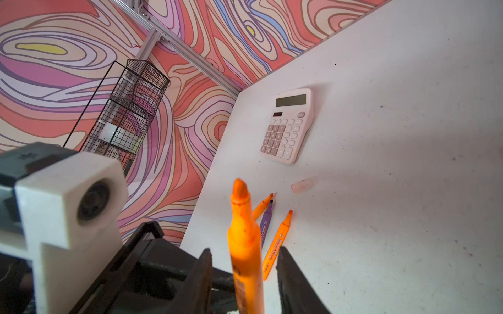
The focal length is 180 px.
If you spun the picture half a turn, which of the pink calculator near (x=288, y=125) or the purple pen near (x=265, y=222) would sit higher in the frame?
The purple pen
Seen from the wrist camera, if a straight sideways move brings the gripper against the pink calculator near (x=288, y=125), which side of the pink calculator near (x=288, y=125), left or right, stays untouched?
Right
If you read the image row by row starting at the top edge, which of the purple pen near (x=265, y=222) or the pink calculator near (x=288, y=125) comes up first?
The pink calculator
